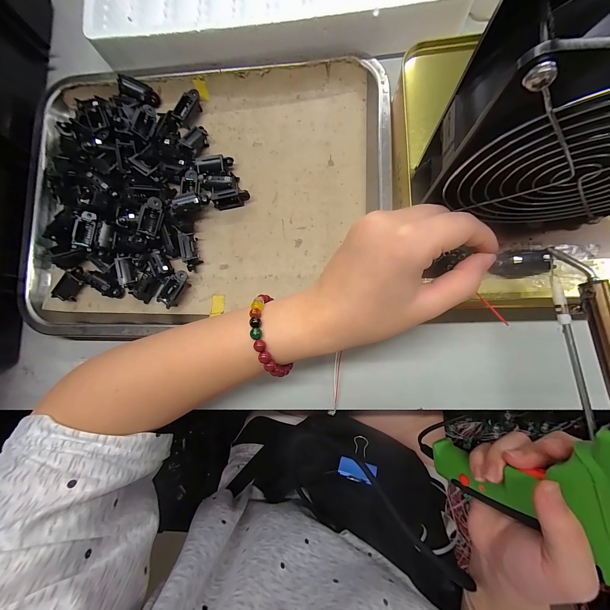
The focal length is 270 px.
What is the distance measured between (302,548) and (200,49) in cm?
47.6

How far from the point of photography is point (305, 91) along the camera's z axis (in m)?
0.267

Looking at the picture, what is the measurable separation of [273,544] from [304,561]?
0.104 feet

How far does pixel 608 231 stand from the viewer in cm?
18.5

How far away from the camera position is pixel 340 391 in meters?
0.243

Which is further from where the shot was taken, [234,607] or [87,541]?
[234,607]

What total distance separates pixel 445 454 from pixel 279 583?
0.176 m

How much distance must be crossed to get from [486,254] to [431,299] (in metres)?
0.044

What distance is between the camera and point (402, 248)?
14.0cm

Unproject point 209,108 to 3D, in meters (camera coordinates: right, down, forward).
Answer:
(-0.098, -0.202, 0.280)

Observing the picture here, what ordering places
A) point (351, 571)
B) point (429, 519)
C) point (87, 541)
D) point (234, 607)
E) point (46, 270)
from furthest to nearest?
point (429, 519) → point (46, 270) → point (351, 571) → point (234, 607) → point (87, 541)

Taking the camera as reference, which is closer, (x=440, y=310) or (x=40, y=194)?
(x=440, y=310)

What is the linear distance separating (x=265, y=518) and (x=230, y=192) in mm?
328

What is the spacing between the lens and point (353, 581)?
236mm

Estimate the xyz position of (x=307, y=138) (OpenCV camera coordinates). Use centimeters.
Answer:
(0.3, -16.1, 26.4)

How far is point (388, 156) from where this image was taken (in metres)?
0.238

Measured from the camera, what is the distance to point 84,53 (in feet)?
1.040

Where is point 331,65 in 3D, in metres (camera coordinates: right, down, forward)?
(0.024, -0.222, 0.253)

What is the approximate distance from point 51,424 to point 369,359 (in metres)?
0.237

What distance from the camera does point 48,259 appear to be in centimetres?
25.6

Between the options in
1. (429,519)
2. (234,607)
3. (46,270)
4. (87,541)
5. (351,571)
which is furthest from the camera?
(429,519)

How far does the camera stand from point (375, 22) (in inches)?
9.14

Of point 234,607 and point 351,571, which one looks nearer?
point 234,607
